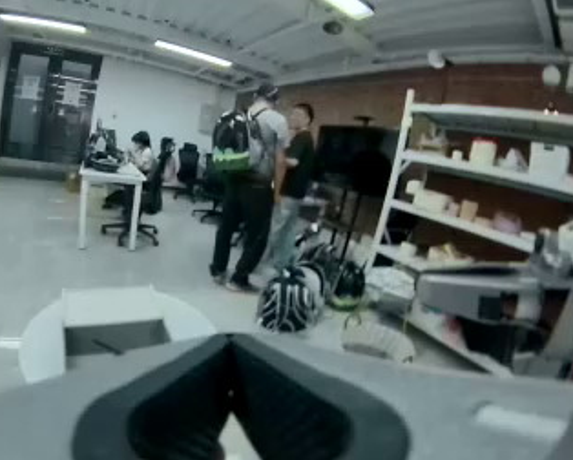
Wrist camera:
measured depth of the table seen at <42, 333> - 0.5 m
